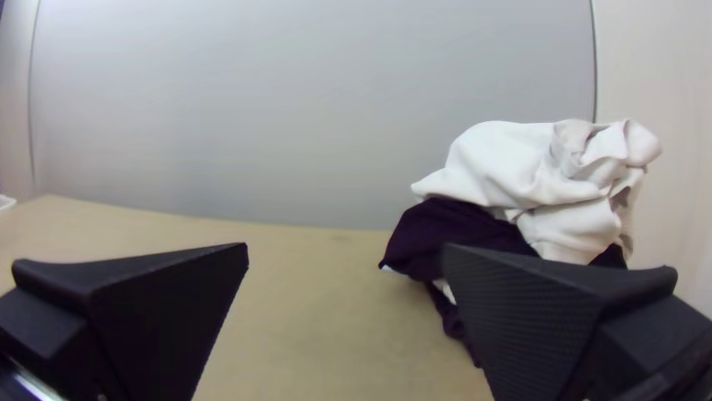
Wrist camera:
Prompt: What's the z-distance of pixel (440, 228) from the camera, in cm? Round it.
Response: 32

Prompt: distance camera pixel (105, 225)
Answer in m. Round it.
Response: 0.49

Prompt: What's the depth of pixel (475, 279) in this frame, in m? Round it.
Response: 0.09

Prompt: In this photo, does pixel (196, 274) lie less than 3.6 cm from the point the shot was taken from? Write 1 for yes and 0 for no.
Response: 0

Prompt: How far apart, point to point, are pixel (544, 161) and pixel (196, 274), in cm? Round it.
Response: 27

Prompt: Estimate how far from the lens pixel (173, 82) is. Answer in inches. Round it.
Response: 25

